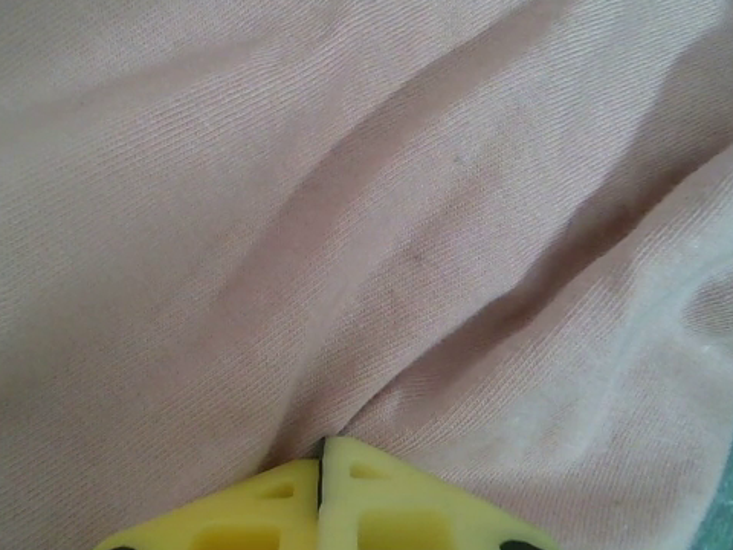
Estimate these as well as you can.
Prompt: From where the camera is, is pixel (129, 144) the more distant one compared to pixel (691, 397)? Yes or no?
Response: No

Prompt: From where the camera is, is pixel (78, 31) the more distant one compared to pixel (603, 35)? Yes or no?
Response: No

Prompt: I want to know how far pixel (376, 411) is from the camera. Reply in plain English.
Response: Pixel (376, 411) has a depth from the camera of 10.1 cm.

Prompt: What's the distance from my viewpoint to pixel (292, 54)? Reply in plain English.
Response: The camera's distance to pixel (292, 54) comes out to 9.4 cm.

